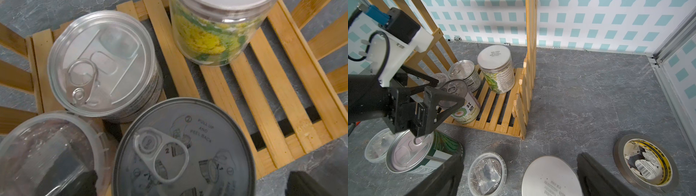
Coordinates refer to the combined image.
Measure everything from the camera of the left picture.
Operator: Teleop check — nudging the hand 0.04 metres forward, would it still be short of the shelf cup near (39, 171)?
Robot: No
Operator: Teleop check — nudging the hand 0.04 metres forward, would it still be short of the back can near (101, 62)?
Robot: Yes
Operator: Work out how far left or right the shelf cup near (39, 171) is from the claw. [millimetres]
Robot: About 91 millimetres to the left.
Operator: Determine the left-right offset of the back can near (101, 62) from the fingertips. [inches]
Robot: Best guess: 2.5 inches to the left.
